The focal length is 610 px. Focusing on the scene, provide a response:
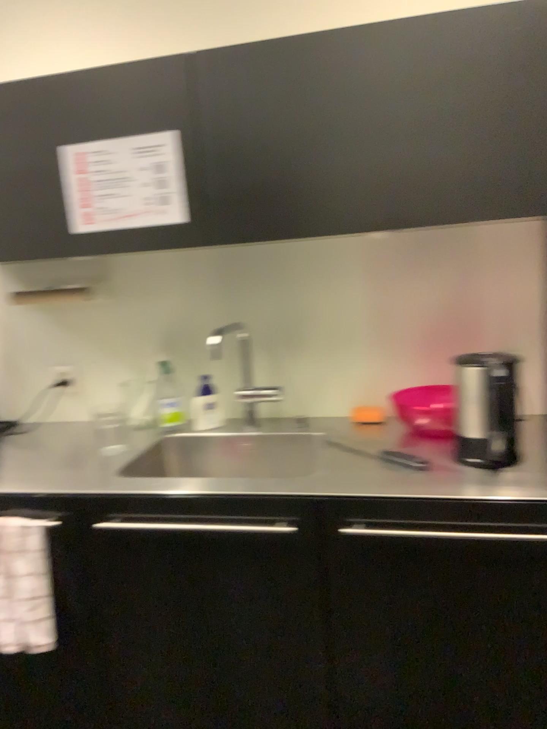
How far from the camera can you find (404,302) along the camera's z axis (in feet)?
5.84

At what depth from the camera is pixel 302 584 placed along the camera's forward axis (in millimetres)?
1342

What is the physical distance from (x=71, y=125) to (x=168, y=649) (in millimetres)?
1297

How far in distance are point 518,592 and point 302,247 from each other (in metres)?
1.07

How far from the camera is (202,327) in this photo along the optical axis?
191cm

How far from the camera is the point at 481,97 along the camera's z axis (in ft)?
4.29

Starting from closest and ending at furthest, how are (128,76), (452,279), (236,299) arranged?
(128,76), (452,279), (236,299)

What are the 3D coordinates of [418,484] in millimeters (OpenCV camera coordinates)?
(307, 267, 1279)

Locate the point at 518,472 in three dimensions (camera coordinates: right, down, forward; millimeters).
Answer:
(527, 249, 1308)

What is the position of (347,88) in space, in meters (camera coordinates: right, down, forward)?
(0.17, -0.60, 1.37)

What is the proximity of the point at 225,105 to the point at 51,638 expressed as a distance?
1.34 m

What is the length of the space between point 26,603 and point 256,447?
700 millimetres

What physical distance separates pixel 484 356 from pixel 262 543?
699 millimetres

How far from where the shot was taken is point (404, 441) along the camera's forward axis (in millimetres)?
1679

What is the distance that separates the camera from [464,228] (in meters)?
1.70

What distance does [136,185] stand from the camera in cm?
154

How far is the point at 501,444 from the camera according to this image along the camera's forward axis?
1.35 meters

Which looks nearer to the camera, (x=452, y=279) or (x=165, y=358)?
(x=452, y=279)

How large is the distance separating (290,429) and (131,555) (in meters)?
0.62

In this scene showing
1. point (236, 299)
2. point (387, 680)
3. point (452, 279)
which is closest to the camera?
point (387, 680)

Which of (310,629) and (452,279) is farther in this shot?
(452,279)

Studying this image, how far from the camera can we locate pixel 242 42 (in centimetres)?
163

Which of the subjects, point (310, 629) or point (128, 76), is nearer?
point (310, 629)
